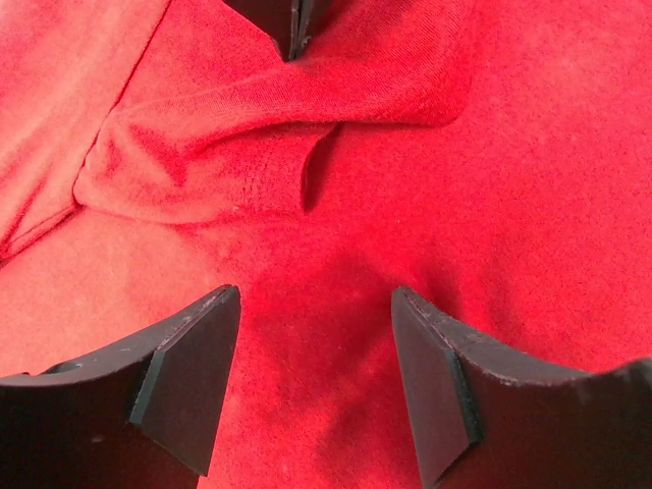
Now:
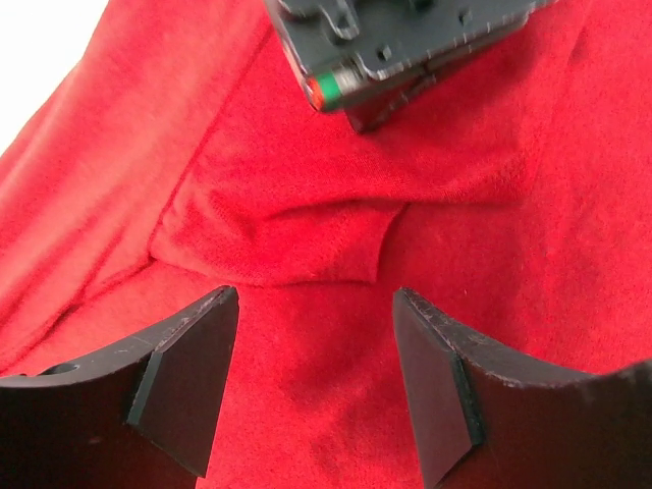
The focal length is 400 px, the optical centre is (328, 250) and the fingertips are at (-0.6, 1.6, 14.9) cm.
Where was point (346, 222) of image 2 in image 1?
[270, 150]
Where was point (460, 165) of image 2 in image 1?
[384, 80]
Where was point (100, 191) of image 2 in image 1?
[22, 136]
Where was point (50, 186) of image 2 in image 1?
out of view
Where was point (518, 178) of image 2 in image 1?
[443, 89]
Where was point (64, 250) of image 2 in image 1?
out of view
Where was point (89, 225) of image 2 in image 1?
[11, 172]
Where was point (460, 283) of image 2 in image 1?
[391, 217]
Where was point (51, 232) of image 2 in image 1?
out of view
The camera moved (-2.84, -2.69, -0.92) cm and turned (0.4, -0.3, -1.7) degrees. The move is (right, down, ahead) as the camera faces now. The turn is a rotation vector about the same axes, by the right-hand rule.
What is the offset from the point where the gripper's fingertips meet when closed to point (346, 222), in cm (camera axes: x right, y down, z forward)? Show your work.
In image 1: (270, 150)
Lens distortion: small
With the camera's turn undone = (270, 150) rotated by (-0.4, 0.3, 1.7) degrees = (275, 151)
Disparity in x = 275 - 346 = -71 px
Pixels from centre = 275 - 328 = -53 px
Depth = (focal length × move right - pixels from centre × move ahead) / disparity = (400 × (-2.84) - (-53) × (-0.92)) / (-71) = (-1136 - 48.76) / (-71) = -1184.76 / (-71) = 16.7 cm
Right of the camera = (x - centre x) × depth / focal length = (346 - 328) × 16.7 / 400 = 0.8 cm
Down from the camera = (y - centre y) × depth / focal length = (222 - 250) × 16.7 / 400 = -1.2 cm
Offset = (right, down, depth) - fingertips = (0.8, -1.2, 16.7) - (-0.6, 1.6, 14.9) = (1.4, -2.8, 1.8) cm
Would closing now pinch that exact spot? no
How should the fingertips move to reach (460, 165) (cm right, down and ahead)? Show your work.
In image 1: (384, 80)
Lens distortion: small
With the camera's turn undone = (384, 80) rotated by (-0.4, 0.3, 1.7) degrees = (391, 85)
Disparity in y = 85 - 165 = -80 px
Pixels from centre = 85 - 250 = -165 px
Depth = (focal length × move down - pixels from centre × move ahead) / disparity = (400 × (-2.69) - (-165) × (-0.92)) / (-80) = (-1076 - 151.8) / (-80) = -1227.8 / (-80) = 15.3 cm
Right of the camera = (x - centre x) × depth / focal length = (460 - 328) × 15.3 / 400 = 5.0 cm
Down from the camera = (y - centre y) × depth / focal length = (165 - 250) × 15.3 / 400 = -3.3 cm
Offset = (right, down, depth) - fingertips = (5.0, -3.3, 15.3) - (-0.6, 1.6, 14.9) = (5.6, -4.9, 0.4) cm
Would closing now pinch that exact spot? no
